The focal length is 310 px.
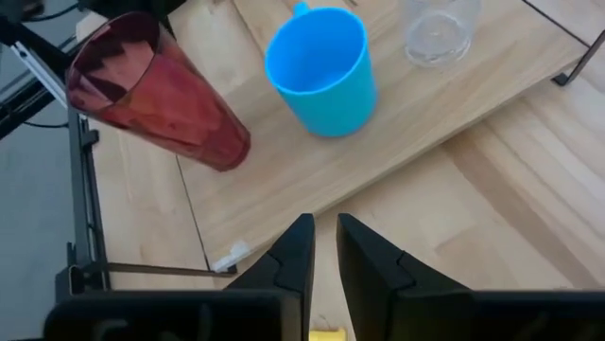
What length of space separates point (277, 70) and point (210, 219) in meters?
0.174

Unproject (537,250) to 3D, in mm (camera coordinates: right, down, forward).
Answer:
(205, 67, 265)

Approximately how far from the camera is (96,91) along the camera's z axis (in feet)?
0.830

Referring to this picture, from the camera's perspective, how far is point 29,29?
526 millimetres

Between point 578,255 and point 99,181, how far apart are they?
23.87 inches

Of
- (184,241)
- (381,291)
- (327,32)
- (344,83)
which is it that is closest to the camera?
(381,291)

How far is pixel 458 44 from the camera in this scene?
293 mm

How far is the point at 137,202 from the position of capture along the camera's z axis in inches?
17.53

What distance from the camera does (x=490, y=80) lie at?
28.6cm

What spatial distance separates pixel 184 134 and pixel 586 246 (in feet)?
1.165

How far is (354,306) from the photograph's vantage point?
3.43 inches

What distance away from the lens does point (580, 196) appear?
26.8cm

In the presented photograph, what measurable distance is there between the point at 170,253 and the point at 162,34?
10.71 inches

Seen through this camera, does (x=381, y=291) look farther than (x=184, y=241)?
No

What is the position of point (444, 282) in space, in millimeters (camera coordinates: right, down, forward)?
(29, 22, 62)

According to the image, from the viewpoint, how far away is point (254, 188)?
0.332 m

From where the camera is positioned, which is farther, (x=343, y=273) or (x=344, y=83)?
(x=344, y=83)

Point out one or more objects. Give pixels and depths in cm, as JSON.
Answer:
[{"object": "red cup", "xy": [151, 90], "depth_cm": 22.6}]
